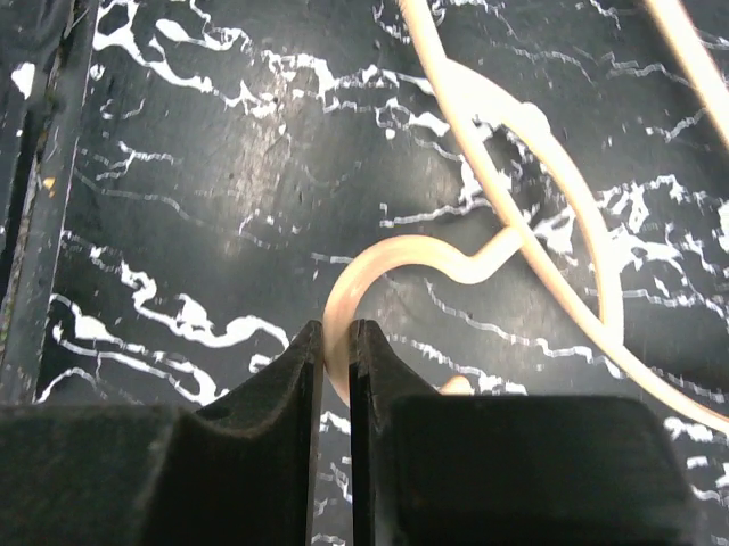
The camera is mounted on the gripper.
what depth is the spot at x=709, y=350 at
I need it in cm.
23.6 cm or so.
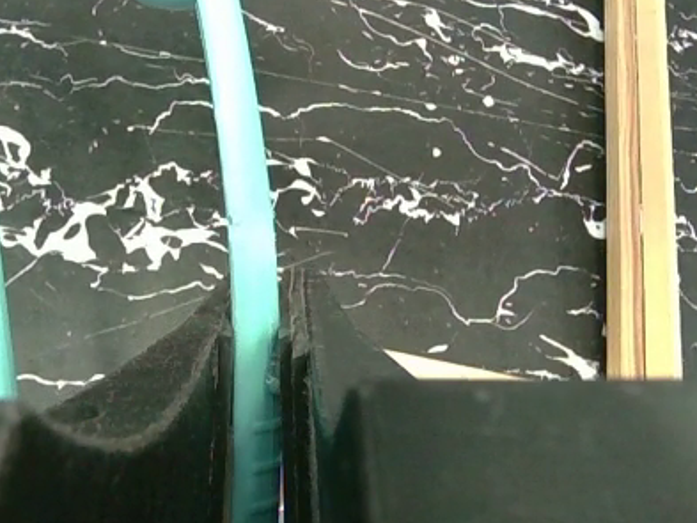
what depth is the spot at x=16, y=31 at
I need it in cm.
31.2 cm or so.
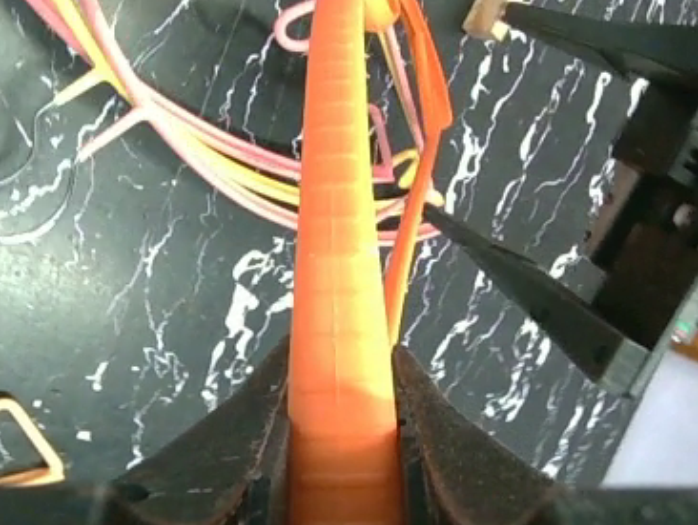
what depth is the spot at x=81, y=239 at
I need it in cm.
35.2 cm or so.
